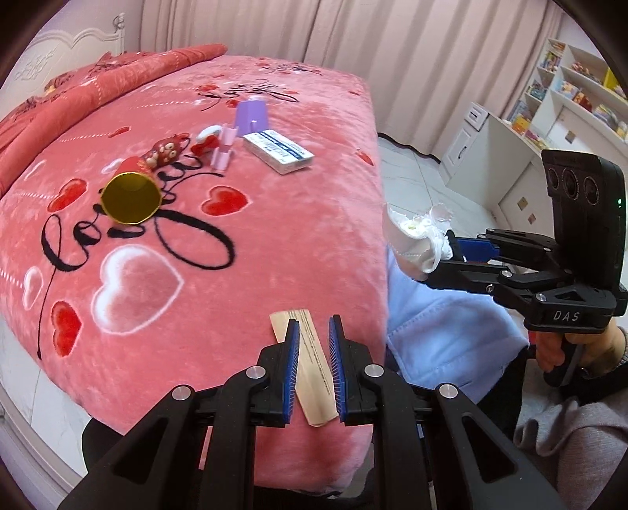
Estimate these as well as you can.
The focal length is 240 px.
Prompt: The white-and-blue box — depth? Measure in centimeters. Format: JSON
Response: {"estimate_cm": 31.3}

Prompt: Work out how far the light blue cloth is from the camera's viewpoint. Measure in centimeters. Format: JSON
Response: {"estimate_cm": 22.4}

Prompt: Along the viewing direction, how far away is the slim tan carton? Measure in centimeters. Format: JSON
Response: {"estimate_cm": 18.1}

